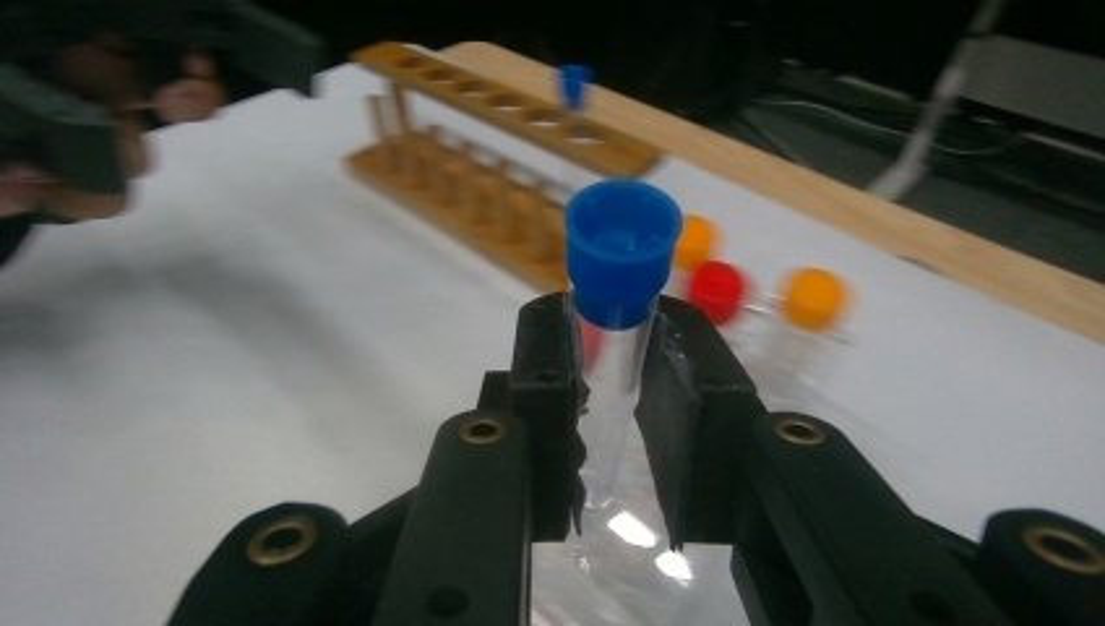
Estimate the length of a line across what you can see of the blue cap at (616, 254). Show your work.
Actual size ~ 1.2 cm
Edge pixels: (569, 254), (671, 254)
Size in the image = 671 - 569 = 102 px
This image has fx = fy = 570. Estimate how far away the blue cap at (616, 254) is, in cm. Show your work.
Depth = focal length * actual size / size in the image = 570 * 1.2 / 102 = 6.7 cm
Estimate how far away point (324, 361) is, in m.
0.316
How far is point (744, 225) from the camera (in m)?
0.407
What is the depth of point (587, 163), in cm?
31.1
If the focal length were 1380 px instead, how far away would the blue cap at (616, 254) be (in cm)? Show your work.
Depth = focal length * actual size / size in the image = 1380 * 1.2 / 102 = 16.2 cm
